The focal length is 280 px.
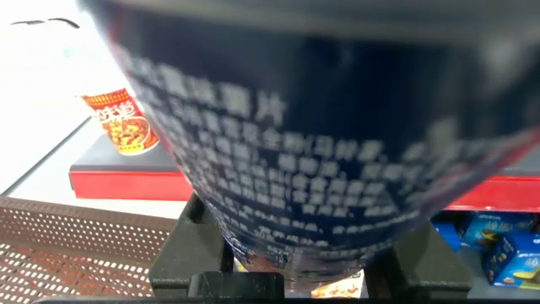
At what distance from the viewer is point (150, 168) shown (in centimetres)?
38.9

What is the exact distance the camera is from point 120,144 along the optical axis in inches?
15.99

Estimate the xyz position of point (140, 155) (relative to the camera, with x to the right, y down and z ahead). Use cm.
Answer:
(-19.1, -0.1, 41.2)

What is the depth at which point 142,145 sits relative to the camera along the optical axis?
0.410 m

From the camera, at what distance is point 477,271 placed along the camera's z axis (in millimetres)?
589

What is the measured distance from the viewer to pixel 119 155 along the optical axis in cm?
42.0

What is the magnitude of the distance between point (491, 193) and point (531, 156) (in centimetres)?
7.5

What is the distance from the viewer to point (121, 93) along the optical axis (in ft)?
1.147

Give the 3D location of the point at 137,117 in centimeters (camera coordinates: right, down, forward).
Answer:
(-18.1, -5.3, 37.9)

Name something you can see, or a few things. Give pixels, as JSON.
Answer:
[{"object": "package", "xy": [321, 127]}]

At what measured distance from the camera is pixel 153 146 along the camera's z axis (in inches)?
16.55

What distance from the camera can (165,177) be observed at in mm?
380
